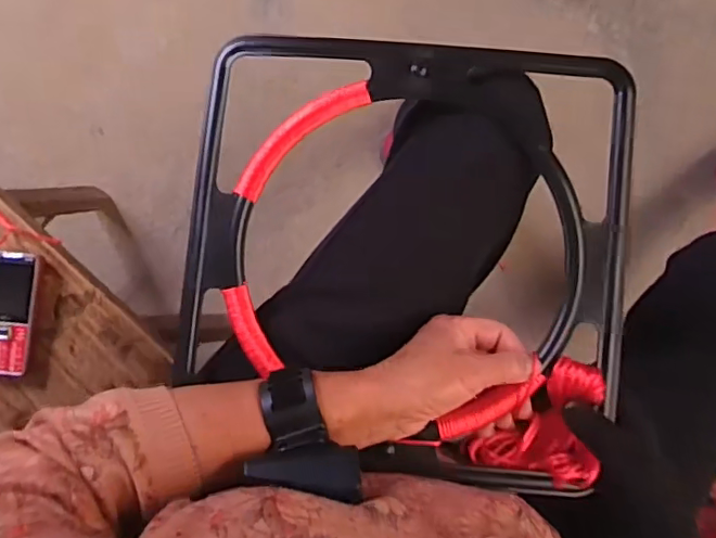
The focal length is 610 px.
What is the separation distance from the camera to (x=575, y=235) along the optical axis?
1.482 ft

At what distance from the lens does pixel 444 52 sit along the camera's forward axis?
47.1cm

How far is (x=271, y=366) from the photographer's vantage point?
452mm

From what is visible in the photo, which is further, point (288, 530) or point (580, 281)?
point (580, 281)

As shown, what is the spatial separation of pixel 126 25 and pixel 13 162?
0.267m

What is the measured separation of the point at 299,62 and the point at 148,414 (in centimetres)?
69.0

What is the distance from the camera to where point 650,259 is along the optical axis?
0.987 m

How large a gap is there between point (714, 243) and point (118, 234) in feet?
2.738

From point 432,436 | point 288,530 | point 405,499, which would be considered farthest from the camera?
point 432,436

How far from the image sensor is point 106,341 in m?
0.644

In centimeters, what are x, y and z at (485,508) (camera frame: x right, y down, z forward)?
(8.3, 15.7, 40.1)

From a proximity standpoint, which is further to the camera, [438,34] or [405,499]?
[438,34]

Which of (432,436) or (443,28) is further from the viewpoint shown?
(443,28)

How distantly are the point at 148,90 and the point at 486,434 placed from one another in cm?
78.3

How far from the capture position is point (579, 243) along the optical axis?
1.473 ft

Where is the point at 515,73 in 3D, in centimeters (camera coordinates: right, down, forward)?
(12.4, -15.4, 48.2)

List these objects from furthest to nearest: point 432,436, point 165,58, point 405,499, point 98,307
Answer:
1. point 165,58
2. point 98,307
3. point 432,436
4. point 405,499

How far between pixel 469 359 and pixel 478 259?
0.362 ft

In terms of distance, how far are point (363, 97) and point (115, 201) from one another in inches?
25.46

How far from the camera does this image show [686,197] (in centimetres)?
90.9

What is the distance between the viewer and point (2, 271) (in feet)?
2.060

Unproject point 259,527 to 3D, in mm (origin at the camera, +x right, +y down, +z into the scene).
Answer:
(-50, 131, 311)

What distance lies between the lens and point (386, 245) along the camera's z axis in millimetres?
483
